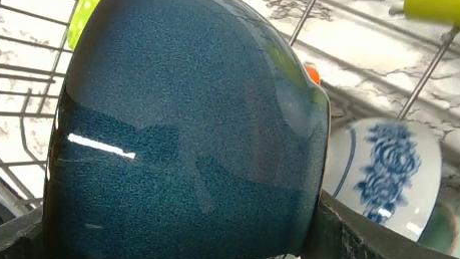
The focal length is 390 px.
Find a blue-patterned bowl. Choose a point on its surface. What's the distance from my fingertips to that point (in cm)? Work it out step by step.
Where the fingertips would meet: at (198, 189), depth: about 14.9 cm
Blue-patterned bowl: at (191, 134), depth: about 9.1 cm
Forward = object depth - fingertip depth = 9.1 - 14.9 = -5.8 cm
Right of the fingertips: about 0.1 cm
Down from the fingertips: about -2.0 cm
Straight-line distance = sqrt(forward^2 + right^2 + down^2) = sqrt((-5.8)^2 + 0.1^2 + (-2.0)^2) = 6.1 cm
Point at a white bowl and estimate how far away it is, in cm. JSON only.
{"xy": [383, 172], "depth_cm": 21.0}
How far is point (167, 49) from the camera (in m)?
0.094
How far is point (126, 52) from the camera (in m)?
0.092
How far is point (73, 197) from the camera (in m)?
0.089
